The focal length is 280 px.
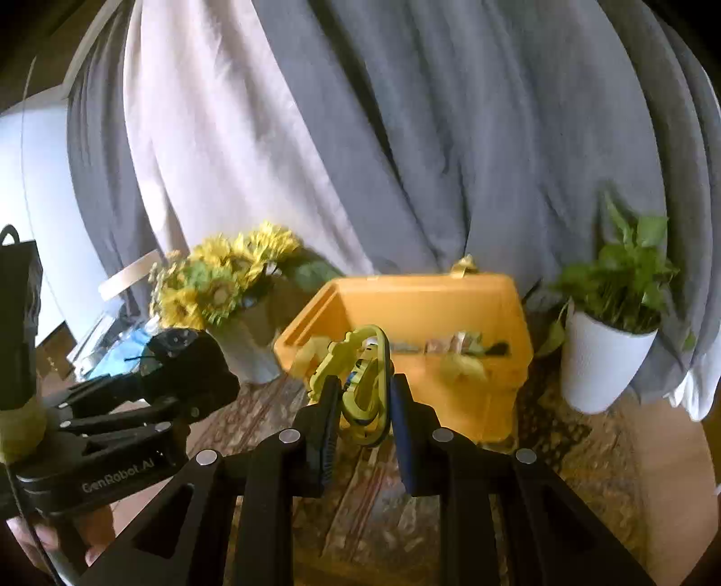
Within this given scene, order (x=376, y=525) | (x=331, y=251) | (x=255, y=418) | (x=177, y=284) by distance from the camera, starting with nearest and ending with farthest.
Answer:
(x=376, y=525) → (x=177, y=284) → (x=255, y=418) → (x=331, y=251)

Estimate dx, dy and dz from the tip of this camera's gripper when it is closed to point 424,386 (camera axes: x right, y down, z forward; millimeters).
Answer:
(64, 47, 164)

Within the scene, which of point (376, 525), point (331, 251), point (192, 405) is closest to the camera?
point (192, 405)

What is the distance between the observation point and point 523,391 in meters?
0.354

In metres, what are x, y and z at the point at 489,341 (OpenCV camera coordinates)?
(0.201, 0.051, 0.416)

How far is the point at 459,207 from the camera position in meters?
0.372

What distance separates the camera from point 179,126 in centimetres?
38.1

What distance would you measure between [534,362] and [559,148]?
33.5 centimetres

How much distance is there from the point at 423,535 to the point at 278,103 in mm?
673

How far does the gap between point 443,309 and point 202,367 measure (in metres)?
0.357

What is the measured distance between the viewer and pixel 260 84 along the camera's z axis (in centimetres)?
35.2

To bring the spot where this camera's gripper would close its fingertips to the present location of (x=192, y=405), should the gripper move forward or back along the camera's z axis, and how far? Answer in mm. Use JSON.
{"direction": "back", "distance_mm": 19}

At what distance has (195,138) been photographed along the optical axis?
0.396 metres

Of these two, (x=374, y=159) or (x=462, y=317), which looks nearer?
(x=374, y=159)

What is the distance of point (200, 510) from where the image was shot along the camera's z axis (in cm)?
4.2

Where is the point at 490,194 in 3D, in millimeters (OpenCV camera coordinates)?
(157, -144, 300)

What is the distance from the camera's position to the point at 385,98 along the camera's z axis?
29.5 cm

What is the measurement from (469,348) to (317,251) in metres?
0.304

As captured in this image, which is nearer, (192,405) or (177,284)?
(192,405)

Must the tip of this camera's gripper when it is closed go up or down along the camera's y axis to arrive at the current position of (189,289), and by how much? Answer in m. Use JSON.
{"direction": "up", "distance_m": 0.064}

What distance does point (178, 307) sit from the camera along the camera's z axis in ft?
1.115

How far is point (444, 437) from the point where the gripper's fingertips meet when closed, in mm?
60

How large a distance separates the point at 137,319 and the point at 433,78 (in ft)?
4.037

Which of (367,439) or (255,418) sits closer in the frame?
(367,439)

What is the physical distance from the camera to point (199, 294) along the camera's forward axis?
12.80 inches

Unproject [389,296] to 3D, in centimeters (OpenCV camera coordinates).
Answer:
(3.8, -2.1, 43.8)

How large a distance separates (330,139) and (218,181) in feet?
0.840
